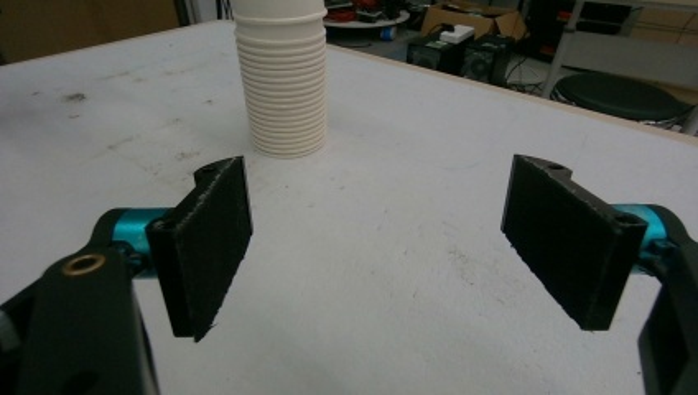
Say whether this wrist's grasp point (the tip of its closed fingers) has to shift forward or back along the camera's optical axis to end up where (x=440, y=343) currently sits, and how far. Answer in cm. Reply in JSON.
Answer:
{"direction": "forward", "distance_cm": 7.4}

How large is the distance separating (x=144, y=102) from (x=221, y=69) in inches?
4.88

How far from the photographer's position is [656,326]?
7.0 centimetres

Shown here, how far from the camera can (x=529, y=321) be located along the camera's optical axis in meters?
0.197

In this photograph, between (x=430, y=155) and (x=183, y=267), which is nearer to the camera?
(x=183, y=267)

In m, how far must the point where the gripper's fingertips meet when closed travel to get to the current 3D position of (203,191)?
0.052

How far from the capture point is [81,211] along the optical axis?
0.854 ft

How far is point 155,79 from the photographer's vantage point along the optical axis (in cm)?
46.0

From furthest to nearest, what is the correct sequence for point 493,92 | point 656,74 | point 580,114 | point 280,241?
1. point 656,74
2. point 493,92
3. point 580,114
4. point 280,241

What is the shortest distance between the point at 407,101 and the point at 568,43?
5.023 ft

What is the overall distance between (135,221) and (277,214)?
18.3 centimetres

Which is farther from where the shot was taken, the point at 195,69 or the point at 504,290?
the point at 195,69

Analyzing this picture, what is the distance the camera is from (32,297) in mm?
62

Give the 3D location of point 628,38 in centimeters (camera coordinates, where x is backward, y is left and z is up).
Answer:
(-147.4, -115.9, 65.7)

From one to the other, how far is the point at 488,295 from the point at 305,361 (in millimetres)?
111

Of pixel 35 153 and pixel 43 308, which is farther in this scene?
pixel 35 153

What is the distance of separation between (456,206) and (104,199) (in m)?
0.269

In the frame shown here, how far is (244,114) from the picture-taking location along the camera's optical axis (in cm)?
38.6

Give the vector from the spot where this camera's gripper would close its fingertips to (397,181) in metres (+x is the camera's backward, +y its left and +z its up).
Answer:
(-0.183, -0.031, 0.019)

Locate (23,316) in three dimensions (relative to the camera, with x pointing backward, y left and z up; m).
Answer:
(-0.062, 0.056, -0.021)

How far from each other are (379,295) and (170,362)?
114 millimetres

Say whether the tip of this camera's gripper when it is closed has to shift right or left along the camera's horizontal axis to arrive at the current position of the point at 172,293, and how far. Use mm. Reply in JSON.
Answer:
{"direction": "left", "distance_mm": 45}

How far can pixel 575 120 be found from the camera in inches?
15.42

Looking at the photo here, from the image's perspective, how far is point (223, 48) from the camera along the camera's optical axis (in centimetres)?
56.9

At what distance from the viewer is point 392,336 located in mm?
189

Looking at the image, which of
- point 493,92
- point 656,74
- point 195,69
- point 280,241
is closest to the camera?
point 280,241

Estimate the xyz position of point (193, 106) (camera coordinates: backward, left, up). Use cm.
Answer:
(-40.0, 17.4, 10.2)
